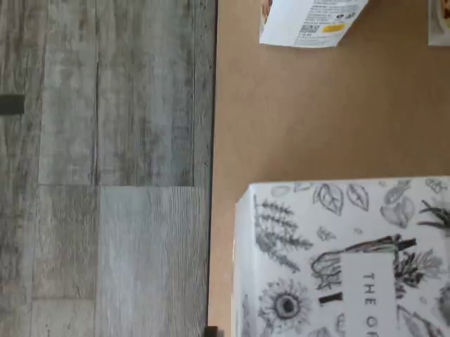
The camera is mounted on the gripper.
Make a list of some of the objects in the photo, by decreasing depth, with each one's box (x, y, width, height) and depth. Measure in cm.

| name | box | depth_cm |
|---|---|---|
| white food package | [259, 0, 109, 48] | 27.7 |
| white food package | [232, 177, 218, 160] | 12.5 |

